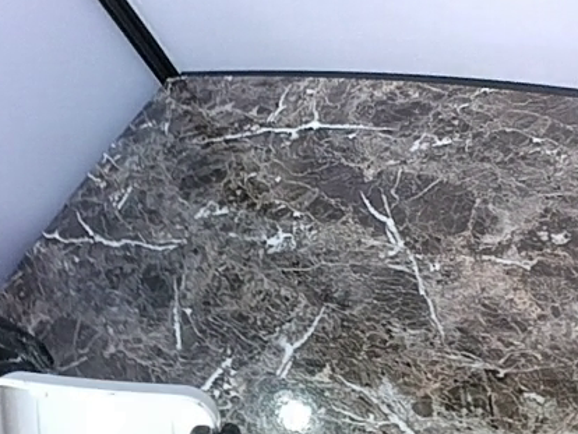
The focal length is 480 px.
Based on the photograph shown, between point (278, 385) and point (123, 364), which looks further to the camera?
point (123, 364)

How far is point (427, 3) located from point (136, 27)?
52.0cm

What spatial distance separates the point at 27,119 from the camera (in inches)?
25.67

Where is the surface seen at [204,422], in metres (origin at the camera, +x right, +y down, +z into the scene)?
(-0.017, 0.045, 0.098)

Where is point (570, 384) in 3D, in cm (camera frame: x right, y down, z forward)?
(20.0, 11.6, 28.5)

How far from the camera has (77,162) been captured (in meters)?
0.73

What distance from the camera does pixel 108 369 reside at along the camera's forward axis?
451 mm

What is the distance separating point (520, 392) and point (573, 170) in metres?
0.20

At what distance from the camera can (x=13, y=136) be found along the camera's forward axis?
0.64 m

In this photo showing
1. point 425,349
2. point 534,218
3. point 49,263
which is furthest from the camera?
point 49,263

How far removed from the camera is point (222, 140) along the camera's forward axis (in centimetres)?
61.4

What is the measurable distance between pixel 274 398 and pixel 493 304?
0.19 metres

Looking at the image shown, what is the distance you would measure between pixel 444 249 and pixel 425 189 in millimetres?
70

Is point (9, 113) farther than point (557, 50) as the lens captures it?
Yes

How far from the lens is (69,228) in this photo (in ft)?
2.10

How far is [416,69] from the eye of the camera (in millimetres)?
549

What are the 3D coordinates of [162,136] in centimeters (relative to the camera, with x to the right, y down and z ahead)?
(-18.6, -12.0, 68.4)

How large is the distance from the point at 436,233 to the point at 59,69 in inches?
24.37

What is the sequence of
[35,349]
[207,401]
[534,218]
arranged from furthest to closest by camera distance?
[534,218] → [35,349] → [207,401]

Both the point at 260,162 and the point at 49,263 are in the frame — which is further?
the point at 49,263

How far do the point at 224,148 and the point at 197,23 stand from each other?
0.24 metres

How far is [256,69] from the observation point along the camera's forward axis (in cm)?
71.0

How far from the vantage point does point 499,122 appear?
0.45m
